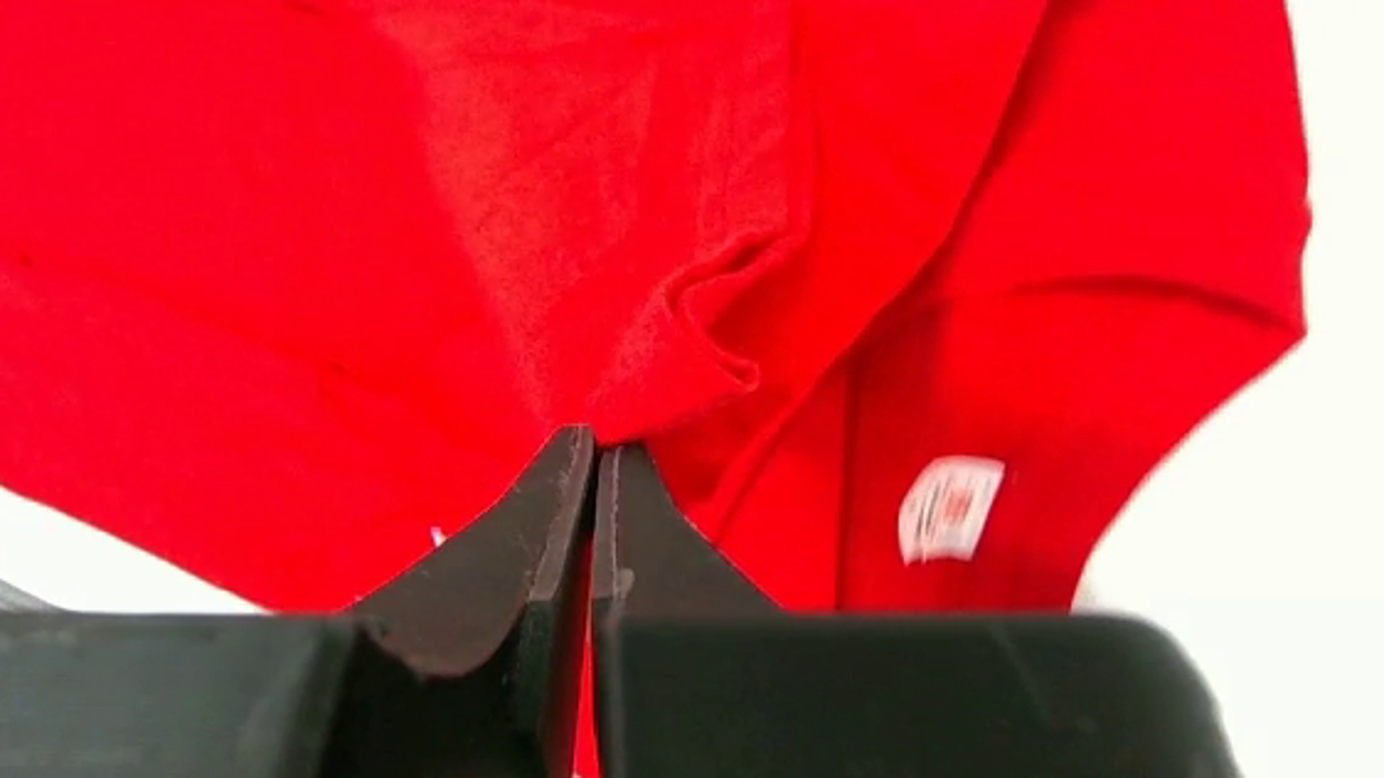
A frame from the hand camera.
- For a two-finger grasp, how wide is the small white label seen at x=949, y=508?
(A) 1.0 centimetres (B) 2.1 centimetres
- B
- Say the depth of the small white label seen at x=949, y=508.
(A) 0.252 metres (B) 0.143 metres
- A
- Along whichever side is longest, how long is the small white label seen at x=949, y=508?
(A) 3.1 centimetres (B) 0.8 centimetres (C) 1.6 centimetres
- A
